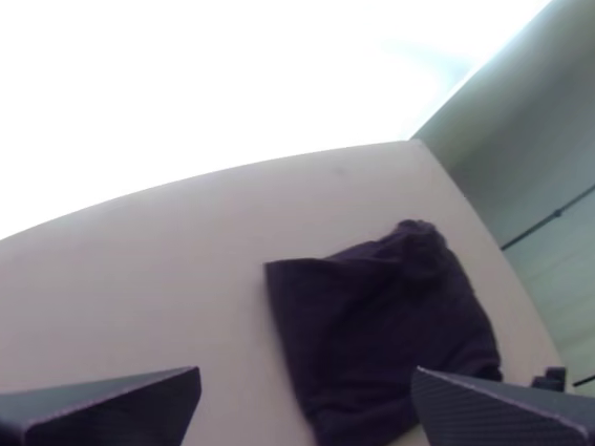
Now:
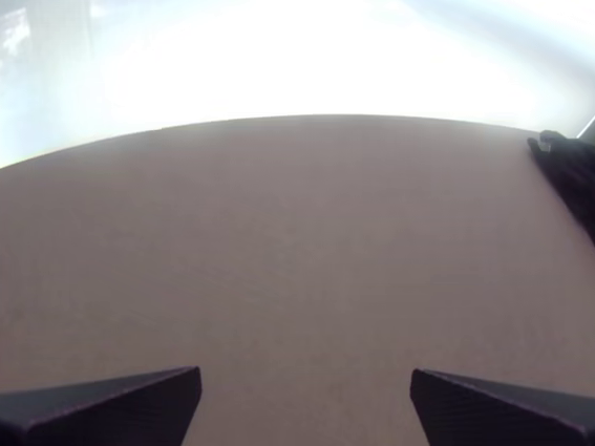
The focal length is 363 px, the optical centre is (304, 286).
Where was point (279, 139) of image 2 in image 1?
[9, 279]
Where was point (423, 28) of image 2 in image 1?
[208, 44]
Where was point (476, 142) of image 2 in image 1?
[276, 192]
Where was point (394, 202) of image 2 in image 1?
[150, 342]
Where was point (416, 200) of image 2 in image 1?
[180, 329]
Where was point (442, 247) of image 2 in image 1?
[217, 390]
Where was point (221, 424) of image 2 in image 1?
out of view
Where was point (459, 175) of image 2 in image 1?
[244, 261]
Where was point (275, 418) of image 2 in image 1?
out of view
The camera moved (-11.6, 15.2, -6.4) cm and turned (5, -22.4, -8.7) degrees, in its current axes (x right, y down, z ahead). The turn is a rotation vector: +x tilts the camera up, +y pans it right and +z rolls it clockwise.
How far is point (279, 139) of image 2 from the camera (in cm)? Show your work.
In image 1: (9, 279)
Lens distortion: too large to triangulate
Depth ~ 38.1 cm
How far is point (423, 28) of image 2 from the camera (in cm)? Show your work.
In image 1: (208, 44)
Lens distortion: too large to triangulate
Depth ~ 45.2 cm
